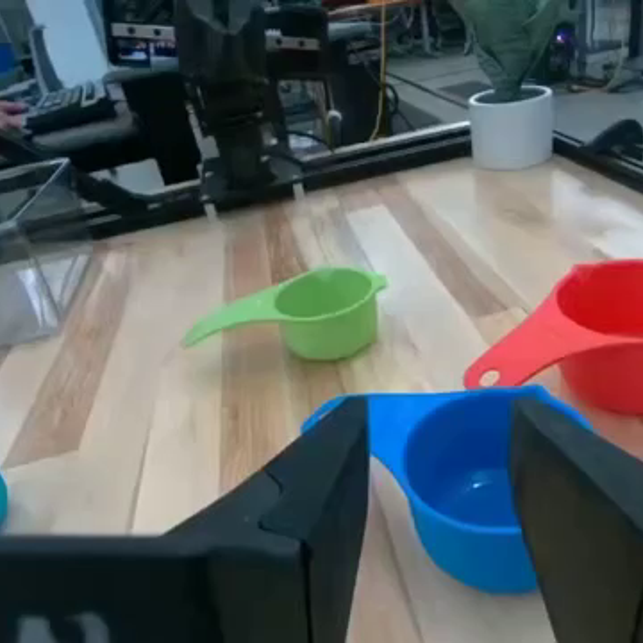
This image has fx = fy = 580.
Along the tool's pointing axis, how far past the tip is the red cup at 626,322? Report lengths in cm.
20.6 cm.

Tell me whether the jaws would still fall short of the medium blue cup at 440,431 once pushed 20 cm along their axis. Reply YES or NO.
NO.

Which way is the green cup at 320,338 from the gripper, left or right?
Left.

How far from the tips of my gripper is the handle at 254,309? Report lengths in cm.
27.9 cm.

Which side of the fingers is the red cup at 626,322 on, and how far over? Report lengths in cm.
12.3 cm to the right.

